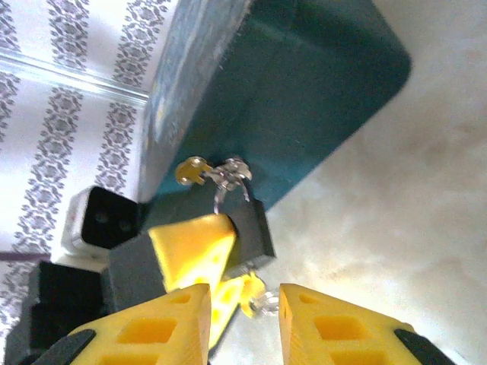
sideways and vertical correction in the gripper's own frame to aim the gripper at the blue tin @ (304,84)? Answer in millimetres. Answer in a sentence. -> It's 22 mm right and 58 mm up in the gripper's frame.
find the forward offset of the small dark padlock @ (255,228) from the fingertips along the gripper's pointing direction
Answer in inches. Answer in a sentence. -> Moving straight along its axis, the tool tip reaches the level of the small dark padlock @ (255,228) after 1.6 in.
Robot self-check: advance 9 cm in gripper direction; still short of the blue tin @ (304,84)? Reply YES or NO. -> NO
